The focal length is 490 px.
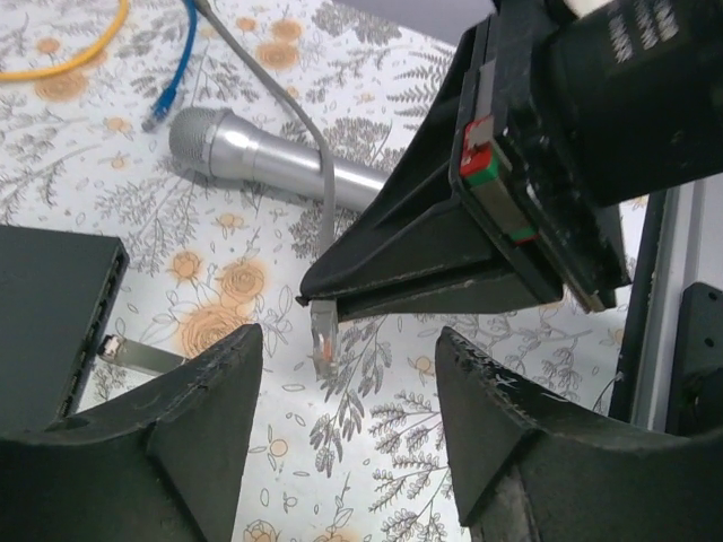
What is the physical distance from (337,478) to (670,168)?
21.2cm

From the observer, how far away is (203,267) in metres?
0.318

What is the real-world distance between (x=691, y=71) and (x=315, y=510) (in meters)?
0.240

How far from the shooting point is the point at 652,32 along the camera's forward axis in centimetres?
12.0

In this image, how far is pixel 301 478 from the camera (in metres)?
0.257

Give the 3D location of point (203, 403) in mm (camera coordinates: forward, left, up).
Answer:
(90, 30, -25)

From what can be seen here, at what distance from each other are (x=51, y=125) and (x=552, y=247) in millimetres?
387

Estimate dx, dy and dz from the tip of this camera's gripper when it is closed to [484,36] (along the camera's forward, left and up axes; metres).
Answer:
(0.021, -0.048, 0.102)

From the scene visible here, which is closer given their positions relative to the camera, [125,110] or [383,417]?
[383,417]

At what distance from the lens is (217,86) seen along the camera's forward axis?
41.1 cm

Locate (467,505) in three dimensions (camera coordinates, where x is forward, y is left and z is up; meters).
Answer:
(0.106, -0.023, -0.051)

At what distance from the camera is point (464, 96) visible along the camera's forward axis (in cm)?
14.2

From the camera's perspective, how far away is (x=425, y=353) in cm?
30.4

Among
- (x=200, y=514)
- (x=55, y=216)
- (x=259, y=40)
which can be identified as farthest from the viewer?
(x=259, y=40)

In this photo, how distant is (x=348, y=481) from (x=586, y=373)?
0.546ft

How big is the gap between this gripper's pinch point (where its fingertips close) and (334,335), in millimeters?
29

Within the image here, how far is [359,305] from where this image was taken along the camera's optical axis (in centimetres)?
17.5

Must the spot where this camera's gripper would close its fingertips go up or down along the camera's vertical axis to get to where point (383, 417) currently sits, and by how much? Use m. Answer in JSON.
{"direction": "down", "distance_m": 0.064}

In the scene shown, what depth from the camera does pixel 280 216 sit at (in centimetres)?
34.7

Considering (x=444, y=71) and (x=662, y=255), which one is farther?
(x=444, y=71)

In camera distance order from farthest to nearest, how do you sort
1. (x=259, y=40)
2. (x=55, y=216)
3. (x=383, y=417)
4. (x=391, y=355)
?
1. (x=259, y=40)
2. (x=55, y=216)
3. (x=391, y=355)
4. (x=383, y=417)

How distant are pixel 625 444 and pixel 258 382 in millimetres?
104

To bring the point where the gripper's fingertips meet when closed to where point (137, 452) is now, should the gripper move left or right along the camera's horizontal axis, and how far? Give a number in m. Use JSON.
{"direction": "left", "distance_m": 0.025}

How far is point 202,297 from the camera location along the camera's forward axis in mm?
305

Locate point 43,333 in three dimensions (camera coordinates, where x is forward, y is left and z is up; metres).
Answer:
(0.255, 0.171, -0.034)

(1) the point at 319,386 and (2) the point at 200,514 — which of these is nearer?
(2) the point at 200,514

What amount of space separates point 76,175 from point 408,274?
0.298 metres
